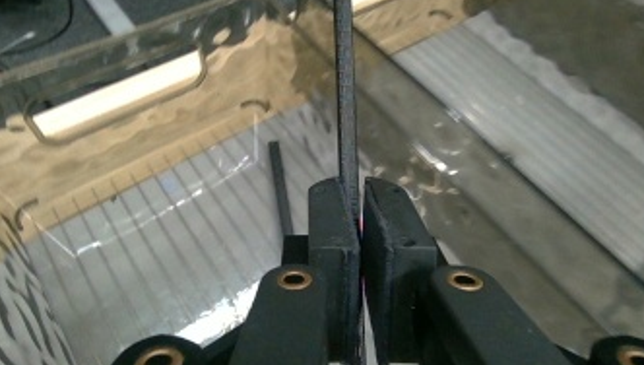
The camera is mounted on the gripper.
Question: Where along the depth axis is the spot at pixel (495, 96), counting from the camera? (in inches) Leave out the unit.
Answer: 11.4

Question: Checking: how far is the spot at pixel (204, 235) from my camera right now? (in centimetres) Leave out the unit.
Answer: 21.2

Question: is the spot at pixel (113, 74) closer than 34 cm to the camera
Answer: Yes.

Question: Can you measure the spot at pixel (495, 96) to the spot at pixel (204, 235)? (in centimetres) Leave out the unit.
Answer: 21.2

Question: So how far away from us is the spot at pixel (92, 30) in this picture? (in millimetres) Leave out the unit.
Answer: 1230

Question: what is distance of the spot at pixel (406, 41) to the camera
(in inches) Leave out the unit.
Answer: 12.3

